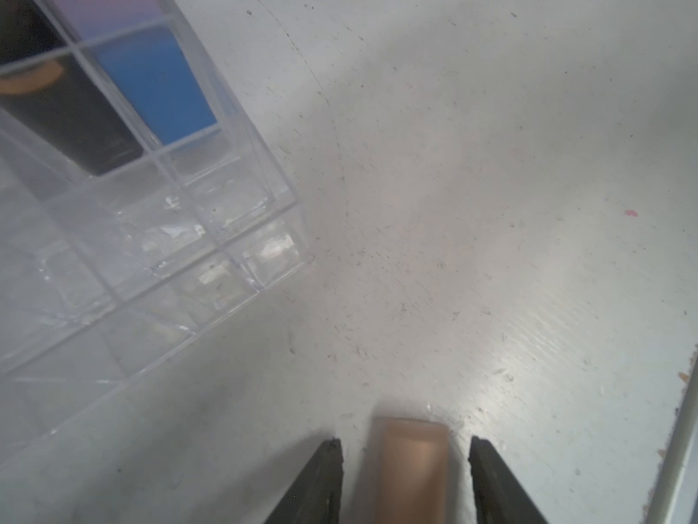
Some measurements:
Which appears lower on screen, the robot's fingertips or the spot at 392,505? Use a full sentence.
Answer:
In the frame, the spot at 392,505 appears lower than the robot's fingertips.
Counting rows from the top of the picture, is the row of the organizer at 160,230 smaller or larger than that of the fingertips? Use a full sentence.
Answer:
The row number is smaller for the organizer at 160,230.
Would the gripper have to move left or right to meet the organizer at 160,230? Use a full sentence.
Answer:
To line up with the organizer at 160,230, the gripper must shift left.
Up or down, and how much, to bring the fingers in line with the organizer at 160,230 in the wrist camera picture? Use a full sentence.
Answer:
For the arm to point straight at the organizer at 160,230, its up/down shift in the gripper's own frame is 54 mm up.
